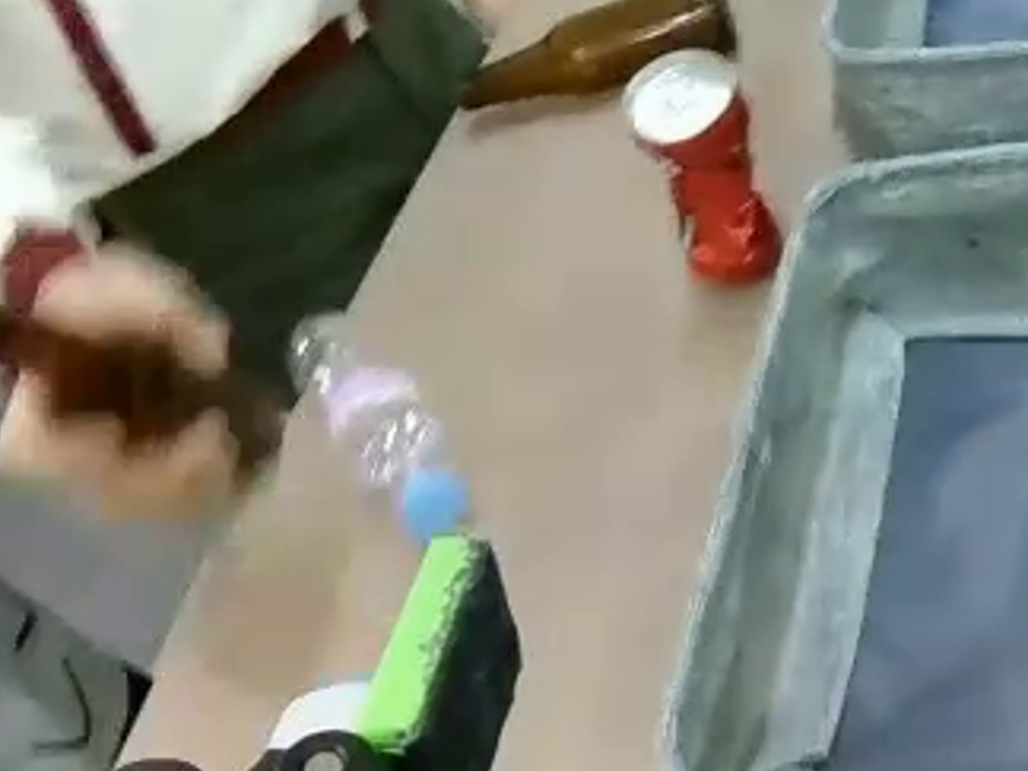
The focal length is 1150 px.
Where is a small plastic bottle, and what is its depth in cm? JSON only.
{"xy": [379, 423], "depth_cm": 54.7}
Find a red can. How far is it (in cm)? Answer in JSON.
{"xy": [690, 118], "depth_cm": 50.3}
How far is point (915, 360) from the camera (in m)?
0.493
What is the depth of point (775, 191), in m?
0.625
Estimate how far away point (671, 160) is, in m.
0.513
